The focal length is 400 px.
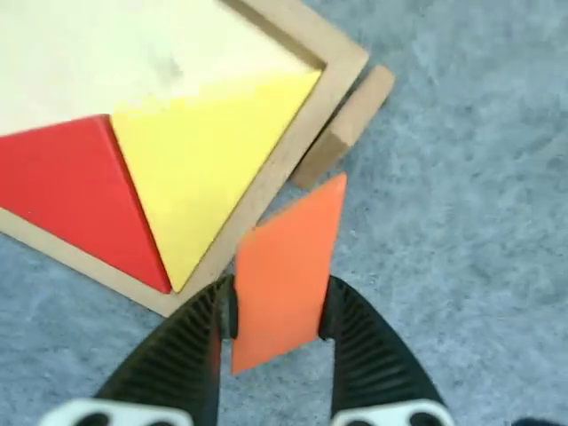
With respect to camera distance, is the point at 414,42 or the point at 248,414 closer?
the point at 414,42

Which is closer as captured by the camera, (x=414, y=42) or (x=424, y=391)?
(x=424, y=391)

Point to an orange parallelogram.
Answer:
[289,266]

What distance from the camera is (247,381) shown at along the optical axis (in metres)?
0.177

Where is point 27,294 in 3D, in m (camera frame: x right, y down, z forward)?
(-0.107, 0.033, 0.162)

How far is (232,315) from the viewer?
112 mm

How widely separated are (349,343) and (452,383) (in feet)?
0.358

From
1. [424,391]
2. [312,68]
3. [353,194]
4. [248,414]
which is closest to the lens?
[424,391]

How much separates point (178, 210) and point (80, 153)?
0.036 meters

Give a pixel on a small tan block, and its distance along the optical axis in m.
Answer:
(346, 123), 0.118 m

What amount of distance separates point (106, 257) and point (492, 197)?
14.1 cm

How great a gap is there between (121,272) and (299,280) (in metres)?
0.073

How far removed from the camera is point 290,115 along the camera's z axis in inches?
4.97

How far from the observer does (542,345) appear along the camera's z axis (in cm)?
16.9

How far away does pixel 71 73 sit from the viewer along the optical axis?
5.02 inches

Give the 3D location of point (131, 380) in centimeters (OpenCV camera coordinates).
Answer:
(-3.3, 3.3, 8.0)

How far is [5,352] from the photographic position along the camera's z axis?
17.2cm

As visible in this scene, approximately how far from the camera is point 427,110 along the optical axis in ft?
0.438

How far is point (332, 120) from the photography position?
13.2 centimetres
